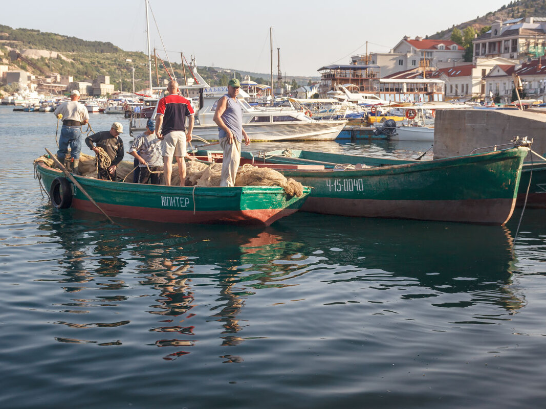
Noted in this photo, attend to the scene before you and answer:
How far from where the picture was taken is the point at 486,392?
4392mm

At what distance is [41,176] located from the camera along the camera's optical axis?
46.4 ft

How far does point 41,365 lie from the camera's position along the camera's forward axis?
4.85m

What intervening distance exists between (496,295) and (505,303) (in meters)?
0.32

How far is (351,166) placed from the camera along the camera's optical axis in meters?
12.8

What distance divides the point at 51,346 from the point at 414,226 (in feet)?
25.4

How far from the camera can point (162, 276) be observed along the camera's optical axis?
7.72m

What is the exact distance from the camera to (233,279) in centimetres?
765

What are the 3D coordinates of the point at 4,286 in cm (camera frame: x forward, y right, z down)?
(719, -349, 107)

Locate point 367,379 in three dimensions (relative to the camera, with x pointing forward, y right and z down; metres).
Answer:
(4.61, 0.78, 1.45)

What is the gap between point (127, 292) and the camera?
6986 millimetres

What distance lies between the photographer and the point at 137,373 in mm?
4686

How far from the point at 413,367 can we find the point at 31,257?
639 centimetres

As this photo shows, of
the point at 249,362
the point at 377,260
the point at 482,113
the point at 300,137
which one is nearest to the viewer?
the point at 249,362

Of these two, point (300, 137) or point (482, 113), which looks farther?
point (300, 137)

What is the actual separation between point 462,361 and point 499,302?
6.54 ft

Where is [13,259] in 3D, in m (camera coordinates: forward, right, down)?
(8.56, -4.02, 0.86)

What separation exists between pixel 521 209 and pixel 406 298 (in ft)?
24.4

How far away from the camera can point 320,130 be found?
3891 centimetres

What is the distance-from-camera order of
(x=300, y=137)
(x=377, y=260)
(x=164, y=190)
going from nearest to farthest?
(x=377, y=260) < (x=164, y=190) < (x=300, y=137)

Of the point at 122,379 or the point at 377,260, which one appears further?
the point at 377,260

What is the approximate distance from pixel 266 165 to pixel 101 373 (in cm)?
929

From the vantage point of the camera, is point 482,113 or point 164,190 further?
point 482,113
